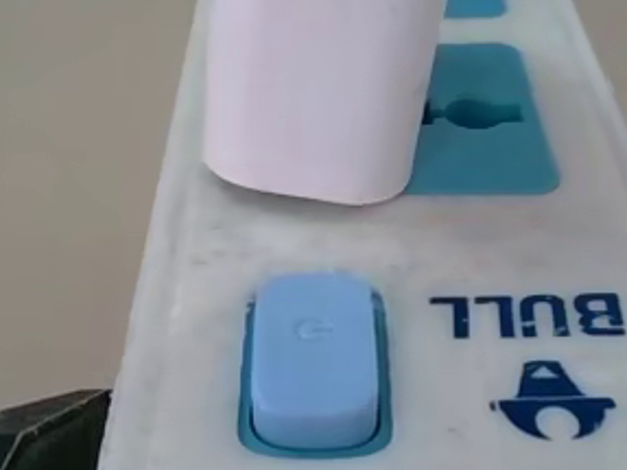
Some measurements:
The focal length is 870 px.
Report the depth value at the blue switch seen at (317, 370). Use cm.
I'd say 7.3 cm.
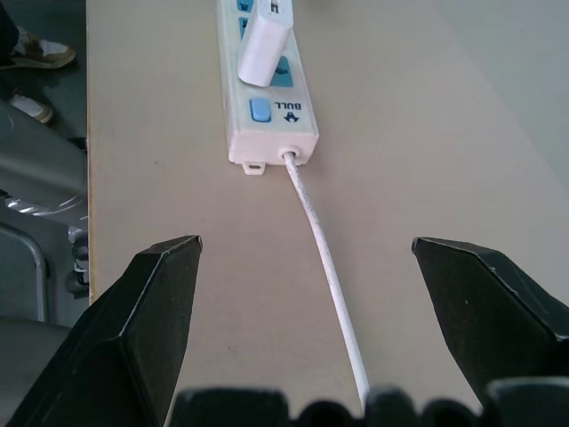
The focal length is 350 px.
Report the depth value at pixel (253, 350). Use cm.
I'd say 19.5 cm.
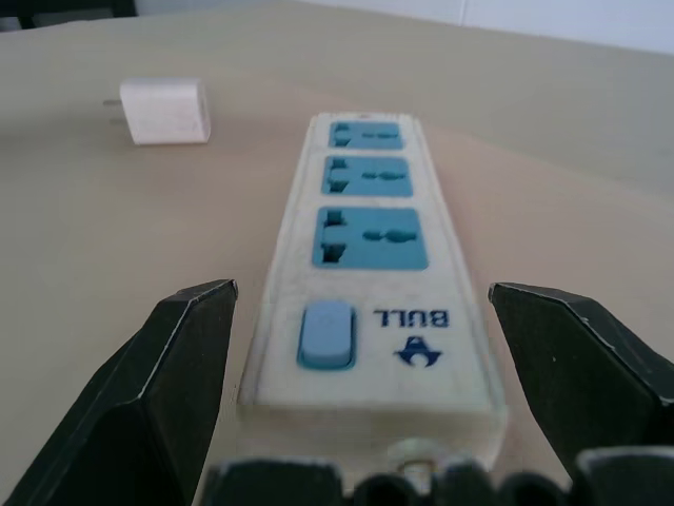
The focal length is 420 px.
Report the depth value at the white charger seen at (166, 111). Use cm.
I'd say 25.3 cm.
